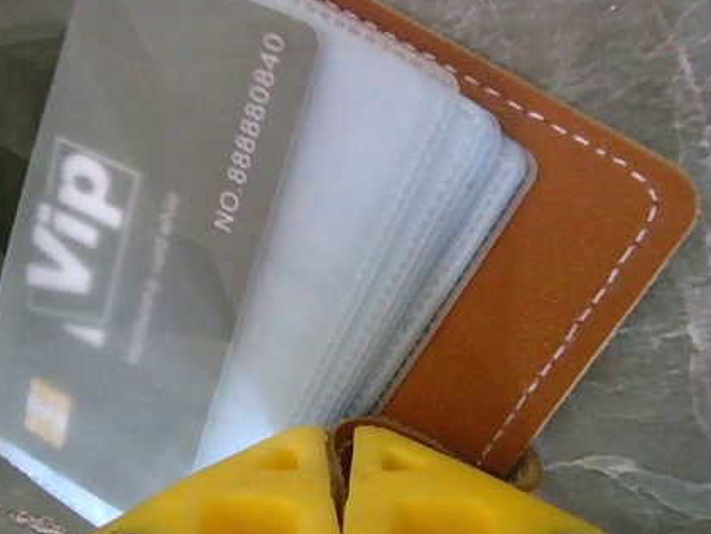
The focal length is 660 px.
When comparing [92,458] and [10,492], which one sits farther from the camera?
[10,492]

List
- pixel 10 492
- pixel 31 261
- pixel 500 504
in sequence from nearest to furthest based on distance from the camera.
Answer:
1. pixel 500 504
2. pixel 31 261
3. pixel 10 492

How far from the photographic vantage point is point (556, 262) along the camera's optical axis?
0.081 meters

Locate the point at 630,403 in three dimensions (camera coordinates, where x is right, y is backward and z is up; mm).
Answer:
(35, -85, -17)

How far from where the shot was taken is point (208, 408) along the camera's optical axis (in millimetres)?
99

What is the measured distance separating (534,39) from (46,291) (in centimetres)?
8.2

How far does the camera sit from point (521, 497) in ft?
0.240

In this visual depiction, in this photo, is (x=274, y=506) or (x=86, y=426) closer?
(x=274, y=506)

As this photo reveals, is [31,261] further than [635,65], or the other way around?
[31,261]

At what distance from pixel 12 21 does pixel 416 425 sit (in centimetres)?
8.2

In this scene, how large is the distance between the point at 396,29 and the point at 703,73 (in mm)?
37

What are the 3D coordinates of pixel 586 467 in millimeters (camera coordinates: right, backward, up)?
(31, -90, -26)

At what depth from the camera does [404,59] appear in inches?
2.98

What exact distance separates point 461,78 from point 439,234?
0.77 inches

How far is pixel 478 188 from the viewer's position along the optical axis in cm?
8.0

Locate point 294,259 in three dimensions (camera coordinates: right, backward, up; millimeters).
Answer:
(-8, -88, 1)

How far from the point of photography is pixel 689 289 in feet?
0.258

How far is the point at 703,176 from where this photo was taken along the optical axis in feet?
0.246

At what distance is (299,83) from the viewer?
80 millimetres

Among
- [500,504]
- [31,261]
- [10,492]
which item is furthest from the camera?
[10,492]

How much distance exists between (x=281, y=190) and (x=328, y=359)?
0.024m

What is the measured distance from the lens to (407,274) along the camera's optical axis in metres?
0.084
